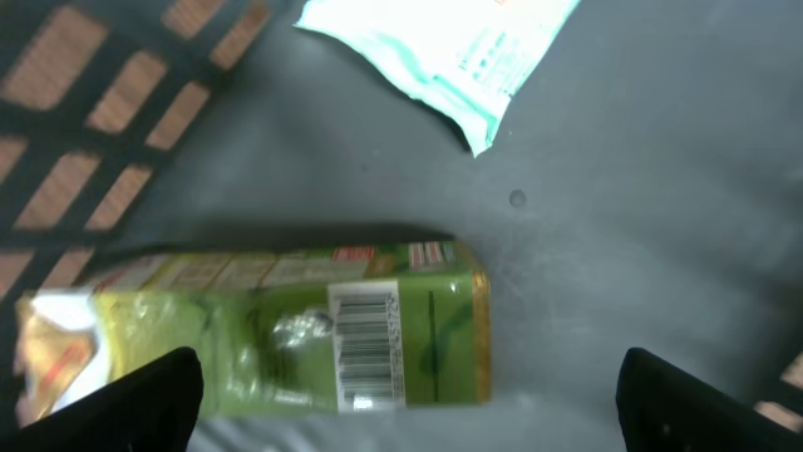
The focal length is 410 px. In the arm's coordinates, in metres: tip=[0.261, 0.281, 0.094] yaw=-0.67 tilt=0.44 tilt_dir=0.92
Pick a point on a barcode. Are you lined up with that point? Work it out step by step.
Barcode: pixel (364, 301)
Going straight down, the gripper lands at: (400, 346)
Gap right in the image ≈ -0.010 m
Gap up in the image ≈ 0.013 m
Image right, in the arm's axes = (cos(yaw), sin(yaw)) = (cos(-0.67), sin(-0.67)) = (0.784, -0.621)
Image up, in the arm's axes = (-sin(yaw), cos(yaw)) = (0.621, 0.784)
Move = gap right · image right + gap up · image up = -0.010 · (0.784, -0.621) + 0.013 · (0.621, 0.784) = (0.000, 0.016) m
New position = tip + move = (0.261, 0.281) + (0.000, 0.016) = (0.261, 0.297) m
Length of the move = √(0.000² + 0.016²) = 0.016 m
Lined up (within 0.02 m)? 0.016 < 0.02, so yes
